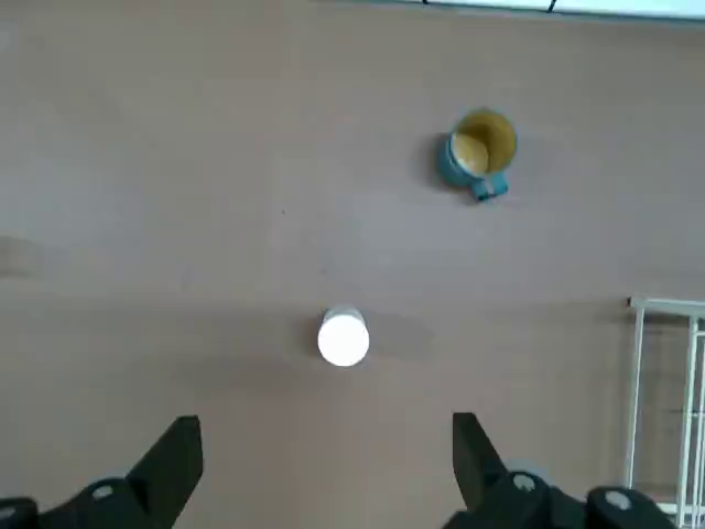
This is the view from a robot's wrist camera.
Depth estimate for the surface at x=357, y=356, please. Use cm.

48.6

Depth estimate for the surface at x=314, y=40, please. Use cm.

58.8

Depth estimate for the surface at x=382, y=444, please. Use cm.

59.5

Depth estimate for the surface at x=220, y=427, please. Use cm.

59.2

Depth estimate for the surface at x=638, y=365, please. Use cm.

59.5

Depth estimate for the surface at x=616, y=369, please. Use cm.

59.8

